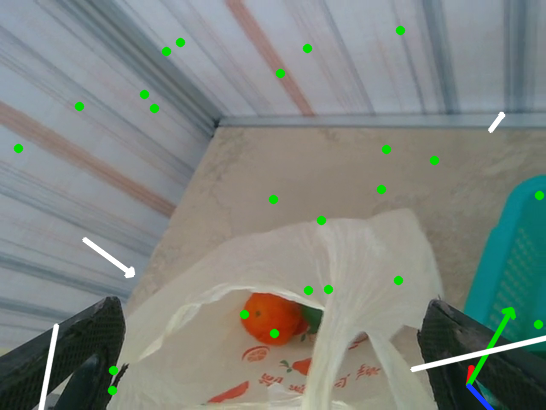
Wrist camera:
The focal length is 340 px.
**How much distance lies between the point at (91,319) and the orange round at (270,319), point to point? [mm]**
373

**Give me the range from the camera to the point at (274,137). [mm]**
689

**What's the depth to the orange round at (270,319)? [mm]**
427

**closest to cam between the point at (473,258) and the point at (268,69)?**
point at (473,258)

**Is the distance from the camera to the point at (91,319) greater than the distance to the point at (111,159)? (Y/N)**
N

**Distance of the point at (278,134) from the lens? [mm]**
687

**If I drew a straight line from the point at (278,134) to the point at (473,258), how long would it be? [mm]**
422

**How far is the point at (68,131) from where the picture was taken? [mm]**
641

